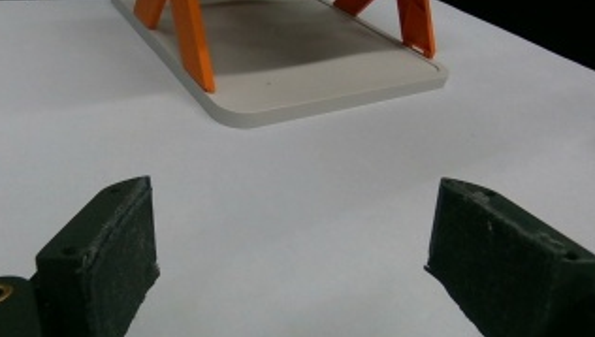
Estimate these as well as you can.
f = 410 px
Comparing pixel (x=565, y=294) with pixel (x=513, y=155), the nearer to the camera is pixel (x=565, y=294).
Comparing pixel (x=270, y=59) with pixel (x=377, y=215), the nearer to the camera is pixel (x=377, y=215).
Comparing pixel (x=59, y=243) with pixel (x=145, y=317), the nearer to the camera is pixel (x=59, y=243).
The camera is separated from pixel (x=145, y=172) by 21.4 centimeters.
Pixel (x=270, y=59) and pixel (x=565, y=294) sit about 29.8 centimeters from each other.
